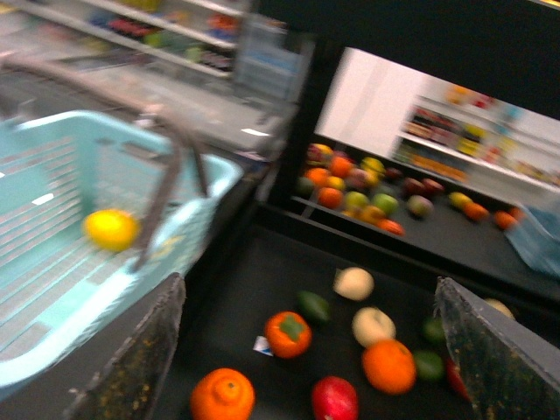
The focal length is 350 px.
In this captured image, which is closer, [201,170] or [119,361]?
[119,361]

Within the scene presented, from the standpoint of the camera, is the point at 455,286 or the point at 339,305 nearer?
the point at 455,286

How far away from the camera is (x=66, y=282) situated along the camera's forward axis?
0.498 m

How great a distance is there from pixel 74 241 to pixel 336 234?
65.6 cm

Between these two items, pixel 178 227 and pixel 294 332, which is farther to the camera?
pixel 294 332

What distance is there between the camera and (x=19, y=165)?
0.454 metres

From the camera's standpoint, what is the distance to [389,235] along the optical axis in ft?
3.500

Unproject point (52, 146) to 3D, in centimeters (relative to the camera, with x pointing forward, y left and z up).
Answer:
(49.8, 32.6, 9.6)

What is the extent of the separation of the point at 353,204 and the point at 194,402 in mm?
880

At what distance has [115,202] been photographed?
57.8 centimetres

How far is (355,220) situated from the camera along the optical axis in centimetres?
109.0

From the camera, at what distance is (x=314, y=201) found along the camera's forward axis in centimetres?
126.4

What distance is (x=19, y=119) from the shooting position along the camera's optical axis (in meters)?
0.445

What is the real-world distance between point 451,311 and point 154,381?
8.0 centimetres

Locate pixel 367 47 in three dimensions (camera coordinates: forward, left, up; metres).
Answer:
(0.423, -0.107, 0.202)

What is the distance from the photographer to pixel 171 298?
91 millimetres

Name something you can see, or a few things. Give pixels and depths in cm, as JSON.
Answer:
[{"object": "pale blue ribbed plastic basket", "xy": [52, 297], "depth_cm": 47.4}, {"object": "lemon", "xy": [110, 228], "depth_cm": 53.3}]

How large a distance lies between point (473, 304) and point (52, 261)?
1.917ft
